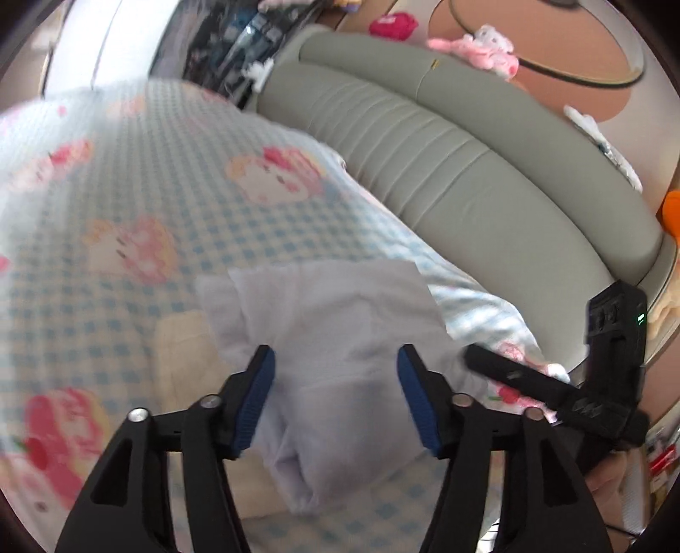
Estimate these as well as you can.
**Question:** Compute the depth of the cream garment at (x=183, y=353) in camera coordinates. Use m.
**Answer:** approx. 0.193 m

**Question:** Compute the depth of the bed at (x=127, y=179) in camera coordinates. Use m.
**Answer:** approx. 0.345 m

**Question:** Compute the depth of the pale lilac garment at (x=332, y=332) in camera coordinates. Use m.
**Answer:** approx. 0.166 m

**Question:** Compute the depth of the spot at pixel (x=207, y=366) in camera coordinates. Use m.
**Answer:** approx. 0.191 m

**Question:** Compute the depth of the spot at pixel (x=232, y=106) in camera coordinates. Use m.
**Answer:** approx. 0.691 m

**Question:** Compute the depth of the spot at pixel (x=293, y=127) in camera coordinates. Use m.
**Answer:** approx. 0.797 m

